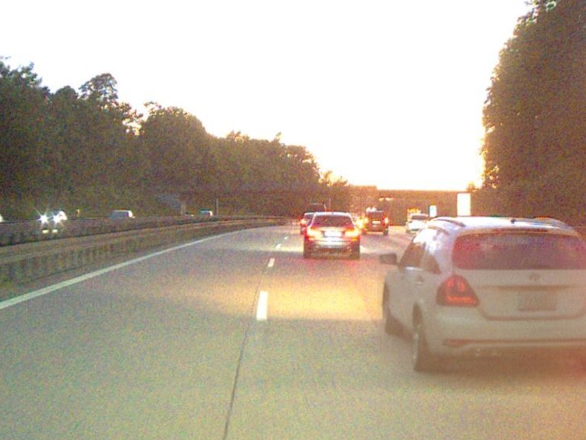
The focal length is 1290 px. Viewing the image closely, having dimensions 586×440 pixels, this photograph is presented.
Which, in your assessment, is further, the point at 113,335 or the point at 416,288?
the point at 113,335

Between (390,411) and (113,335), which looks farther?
(113,335)

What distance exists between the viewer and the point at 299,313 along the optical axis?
1920cm

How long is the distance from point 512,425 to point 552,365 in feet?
2.21

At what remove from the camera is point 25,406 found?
995 centimetres

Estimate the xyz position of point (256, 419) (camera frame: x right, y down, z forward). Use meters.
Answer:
(-0.27, 1.37, 9.34)

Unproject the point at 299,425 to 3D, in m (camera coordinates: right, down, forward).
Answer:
(0.04, 1.38, 9.13)

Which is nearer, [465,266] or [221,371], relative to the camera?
[465,266]

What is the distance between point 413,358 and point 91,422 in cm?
510

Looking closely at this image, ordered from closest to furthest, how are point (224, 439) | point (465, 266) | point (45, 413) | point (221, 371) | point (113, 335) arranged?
1. point (224, 439)
2. point (45, 413)
3. point (465, 266)
4. point (221, 371)
5. point (113, 335)

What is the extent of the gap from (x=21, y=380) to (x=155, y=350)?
2.76 m

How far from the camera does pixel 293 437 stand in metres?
8.67

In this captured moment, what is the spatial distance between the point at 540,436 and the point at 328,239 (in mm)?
32102

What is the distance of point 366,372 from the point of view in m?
12.2

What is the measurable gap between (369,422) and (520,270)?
1802mm

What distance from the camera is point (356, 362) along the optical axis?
12.9 meters

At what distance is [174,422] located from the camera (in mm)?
9306

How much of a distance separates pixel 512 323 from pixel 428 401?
0.94 meters

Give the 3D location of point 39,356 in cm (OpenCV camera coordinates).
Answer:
(-262, 135, 1331)

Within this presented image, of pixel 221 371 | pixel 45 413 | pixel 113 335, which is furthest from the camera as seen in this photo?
pixel 113 335

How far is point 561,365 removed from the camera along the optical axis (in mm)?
10088

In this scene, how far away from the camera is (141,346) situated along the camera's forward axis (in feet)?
47.2

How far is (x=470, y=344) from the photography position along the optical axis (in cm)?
1017
